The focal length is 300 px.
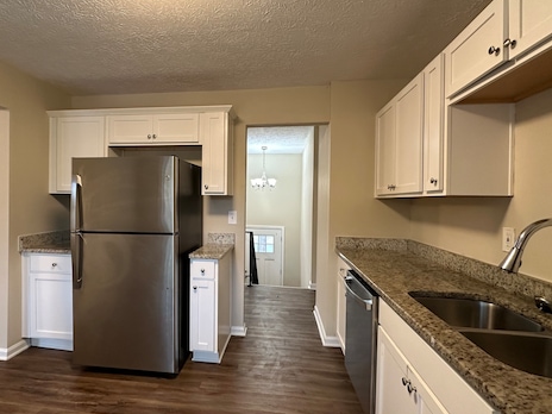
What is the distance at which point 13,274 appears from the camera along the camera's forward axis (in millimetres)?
2334

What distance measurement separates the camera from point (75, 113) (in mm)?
2673

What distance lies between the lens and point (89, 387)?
206 cm

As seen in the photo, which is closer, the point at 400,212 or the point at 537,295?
the point at 537,295

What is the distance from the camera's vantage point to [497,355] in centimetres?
129

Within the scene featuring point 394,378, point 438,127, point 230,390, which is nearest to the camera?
point 394,378

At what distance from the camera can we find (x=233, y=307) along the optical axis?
303 centimetres

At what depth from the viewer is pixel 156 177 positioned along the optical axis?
219 centimetres

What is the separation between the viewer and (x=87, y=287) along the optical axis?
2.20 metres

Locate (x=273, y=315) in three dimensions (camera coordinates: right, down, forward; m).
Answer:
(-0.07, 1.28, 3.62)

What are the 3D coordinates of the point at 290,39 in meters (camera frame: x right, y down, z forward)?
(0.08, -1.14, 2.08)

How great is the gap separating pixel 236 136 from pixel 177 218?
3.71 ft

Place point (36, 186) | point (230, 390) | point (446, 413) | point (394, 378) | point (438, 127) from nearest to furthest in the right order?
point (446, 413) < point (394, 378) < point (438, 127) < point (230, 390) < point (36, 186)

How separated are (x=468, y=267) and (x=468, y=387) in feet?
4.38

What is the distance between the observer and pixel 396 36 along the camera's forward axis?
2.11m

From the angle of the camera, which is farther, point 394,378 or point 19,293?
point 19,293

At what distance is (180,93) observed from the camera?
2.98 meters

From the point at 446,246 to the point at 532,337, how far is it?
3.79 feet

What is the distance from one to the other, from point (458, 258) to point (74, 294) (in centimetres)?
279

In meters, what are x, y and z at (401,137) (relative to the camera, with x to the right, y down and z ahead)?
(0.87, -0.50, 2.29)

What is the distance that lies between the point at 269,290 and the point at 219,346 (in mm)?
2113

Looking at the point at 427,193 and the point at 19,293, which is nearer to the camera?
the point at 427,193

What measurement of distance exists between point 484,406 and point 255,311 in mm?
3074
